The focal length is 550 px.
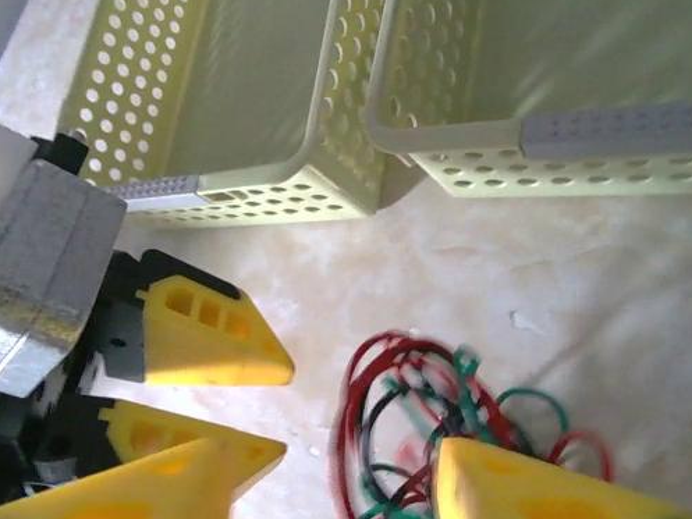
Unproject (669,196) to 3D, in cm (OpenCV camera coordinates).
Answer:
(13.9, -2.7, 23.8)

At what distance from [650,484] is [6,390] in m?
0.22

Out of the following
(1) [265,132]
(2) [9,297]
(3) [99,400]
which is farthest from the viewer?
(1) [265,132]

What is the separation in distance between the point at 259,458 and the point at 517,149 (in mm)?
136

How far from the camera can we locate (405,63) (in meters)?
0.24

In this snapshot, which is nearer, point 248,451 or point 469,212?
point 248,451

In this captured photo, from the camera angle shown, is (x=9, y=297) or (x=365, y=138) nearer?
(x=9, y=297)

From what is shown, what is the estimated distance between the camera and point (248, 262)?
34.5cm

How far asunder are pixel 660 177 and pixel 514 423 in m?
0.12

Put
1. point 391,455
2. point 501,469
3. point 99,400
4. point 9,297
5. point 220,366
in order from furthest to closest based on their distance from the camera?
point 391,455 → point 220,366 → point 99,400 → point 9,297 → point 501,469

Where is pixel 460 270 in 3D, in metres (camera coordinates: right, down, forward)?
(0.057, 0.006, 0.275)

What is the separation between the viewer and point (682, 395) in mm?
214

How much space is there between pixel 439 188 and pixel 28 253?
0.22 metres

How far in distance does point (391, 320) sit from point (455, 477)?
200mm

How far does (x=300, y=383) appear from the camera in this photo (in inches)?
11.81

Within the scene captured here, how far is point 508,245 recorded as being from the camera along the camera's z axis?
26.6 cm

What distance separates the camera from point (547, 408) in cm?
23.6

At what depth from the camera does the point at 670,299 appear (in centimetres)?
22.6

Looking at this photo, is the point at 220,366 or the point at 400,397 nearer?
the point at 220,366

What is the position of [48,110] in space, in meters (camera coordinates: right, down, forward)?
(-0.298, -0.149, 0.537)

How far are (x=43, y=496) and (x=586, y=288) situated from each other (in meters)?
0.23

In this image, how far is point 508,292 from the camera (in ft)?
0.85

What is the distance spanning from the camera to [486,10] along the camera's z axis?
0.31m
